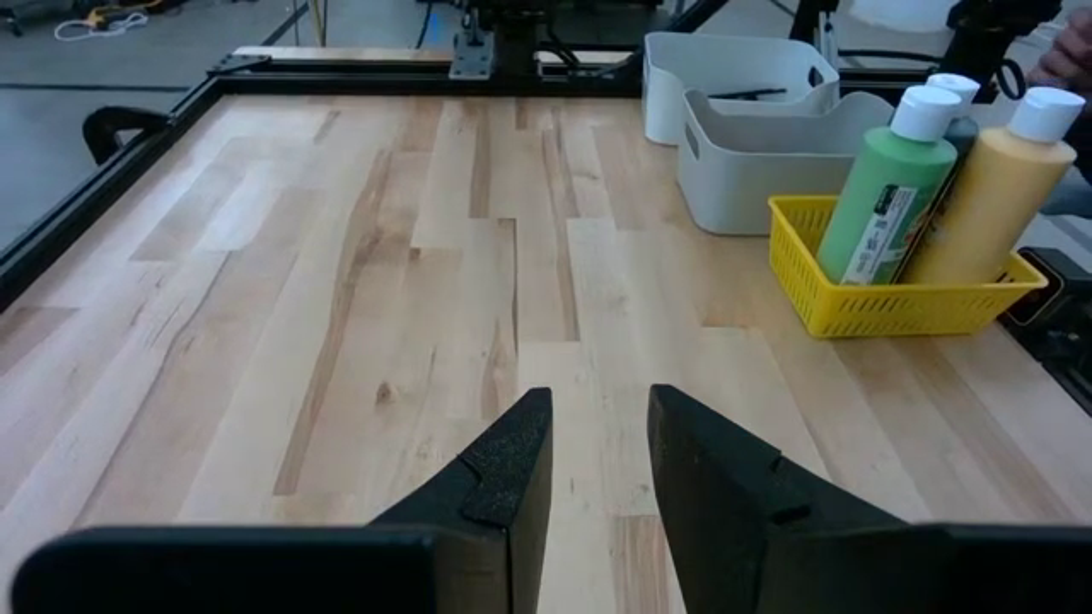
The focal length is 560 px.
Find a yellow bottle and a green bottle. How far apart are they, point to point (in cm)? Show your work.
Yellow bottle: at (1021, 159), depth ~ 31.1 cm
Green bottle: at (905, 162), depth ~ 30.5 cm
Gap across the image ~ 7.0 cm
Depth gap = 31.1 - 30.5 = 0.6 cm
Distance = sqrt(gap across the image**2 + depth gap**2) = sqrt(7.0**2 + 0.6**2) = 7.0 cm
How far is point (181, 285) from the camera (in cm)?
41.7
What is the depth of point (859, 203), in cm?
33.5
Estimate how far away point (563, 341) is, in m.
0.385
